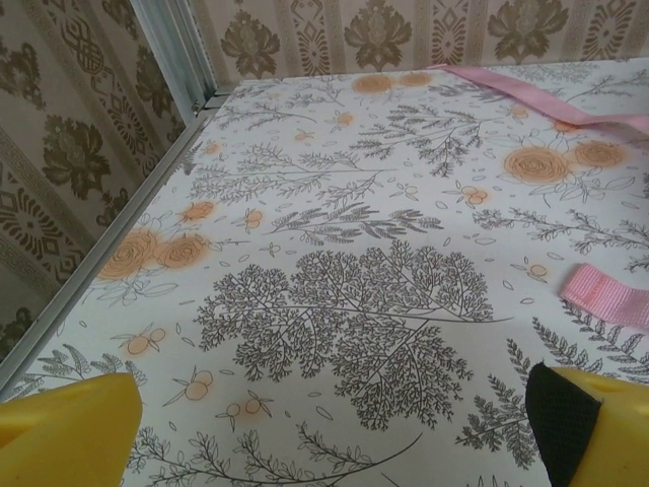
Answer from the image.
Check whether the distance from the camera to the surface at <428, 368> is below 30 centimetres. Yep
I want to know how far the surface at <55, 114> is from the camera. Around 31.1 centimetres.
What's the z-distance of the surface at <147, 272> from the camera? Close to 24.9 centimetres.
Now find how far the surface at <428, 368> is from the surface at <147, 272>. Estimated: 17.9 centimetres.
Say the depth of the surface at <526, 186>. Approximately 25.1 centimetres.
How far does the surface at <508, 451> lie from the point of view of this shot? 15.1 centimetres from the camera.
